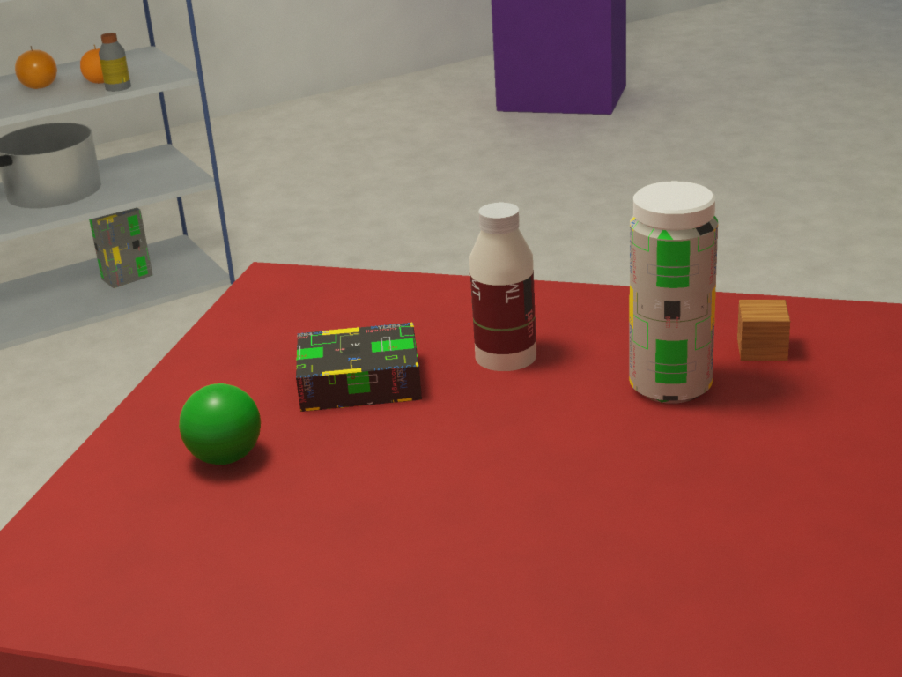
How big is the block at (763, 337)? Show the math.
Actual size ≈ 4.7 cm
Endpoints: (763, 300), (763, 360)
Apparent size = 360 − 300 = 60 px
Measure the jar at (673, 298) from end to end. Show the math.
Actual size ≈ 16.0 cm
Endpoints: (673, 182), (673, 403)
Apparent size = 403 − 182 = 221 px
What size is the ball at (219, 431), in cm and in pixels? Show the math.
Actual size ≈ 5.5 cm
Endpoints: (219, 383), (219, 464)
Apparent size = 464 − 383 = 81 px
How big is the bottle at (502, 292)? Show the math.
Actual size ≈ 13.0 cm
Endpoints: (498, 202), (506, 370)
Apparent size = √((506 − 498)² + (370 − 202)²) = 168 px
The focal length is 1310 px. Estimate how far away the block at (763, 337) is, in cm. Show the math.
Distance = focal length × actual size / apparent size = 1310 × 4.7 / 60 = 102.6 cm
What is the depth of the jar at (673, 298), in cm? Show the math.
Distance = focal length × actual size / apparent size = 1310 × 16.0 / 221 = 94.8 cm
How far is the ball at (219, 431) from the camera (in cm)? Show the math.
Distance = focal length × actual size / apparent size = 1310 × 5.5 / 81 = 89.0 cm
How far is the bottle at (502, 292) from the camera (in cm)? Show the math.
Distance = focal length × actual size / apparent size = 1310 × 13.0 / 168 = 101.4 cm
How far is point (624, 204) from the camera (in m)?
3.116
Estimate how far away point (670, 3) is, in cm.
458.5
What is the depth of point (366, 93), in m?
4.003
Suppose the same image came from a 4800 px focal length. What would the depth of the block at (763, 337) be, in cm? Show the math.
Distance = focal length × actual size / apparent size = 4800 × 4.7 / 60 = 376.0 cm
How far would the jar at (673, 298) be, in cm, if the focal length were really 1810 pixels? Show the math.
Distance = focal length × actual size / apparent size = 1810 × 16.0 / 221 = 131.0 cm
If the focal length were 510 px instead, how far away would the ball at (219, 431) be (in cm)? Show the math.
Distance = focal length × actual size / apparent size = 510 × 5.5 / 81 = 34.6 cm
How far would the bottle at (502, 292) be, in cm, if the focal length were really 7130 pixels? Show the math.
Distance = focal length × actual size / apparent size = 7130 × 13.0 / 168 = 551.7 cm
